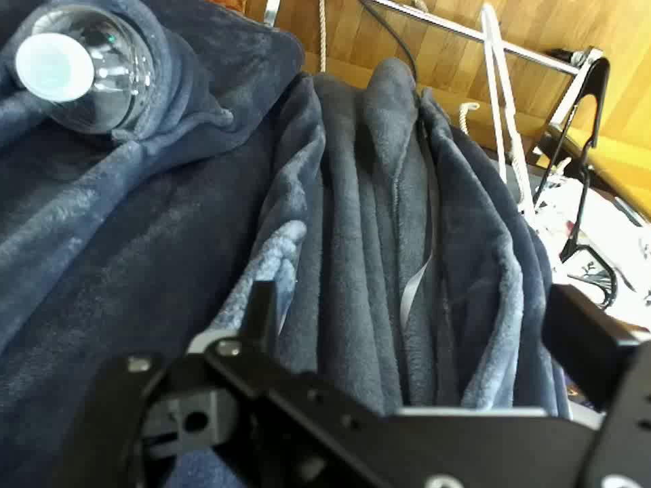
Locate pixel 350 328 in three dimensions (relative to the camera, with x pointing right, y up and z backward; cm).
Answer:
(1.6, -5.5, -32.2)

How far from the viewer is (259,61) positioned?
53.3 cm

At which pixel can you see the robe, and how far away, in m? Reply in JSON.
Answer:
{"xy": [103, 257], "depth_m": 0.245}

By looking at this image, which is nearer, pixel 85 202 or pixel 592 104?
pixel 85 202

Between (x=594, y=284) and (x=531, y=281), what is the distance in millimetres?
196

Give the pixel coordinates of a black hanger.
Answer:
(583,169)

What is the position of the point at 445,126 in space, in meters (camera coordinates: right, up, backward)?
(0.133, 0.131, -0.556)

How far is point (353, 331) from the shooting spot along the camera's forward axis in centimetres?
32.1

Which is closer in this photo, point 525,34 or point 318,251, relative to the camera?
point 318,251

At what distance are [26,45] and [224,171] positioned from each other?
0.162m

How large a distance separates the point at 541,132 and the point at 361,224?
3.530 feet

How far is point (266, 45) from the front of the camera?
22.44 inches

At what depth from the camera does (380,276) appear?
39.1 cm

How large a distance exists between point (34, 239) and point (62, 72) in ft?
0.242

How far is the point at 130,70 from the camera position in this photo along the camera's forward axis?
253 millimetres

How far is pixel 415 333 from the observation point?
1.198ft

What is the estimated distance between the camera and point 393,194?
0.448m

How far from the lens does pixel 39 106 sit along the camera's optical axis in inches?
9.68

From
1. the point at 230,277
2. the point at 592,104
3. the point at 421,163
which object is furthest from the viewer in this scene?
the point at 592,104
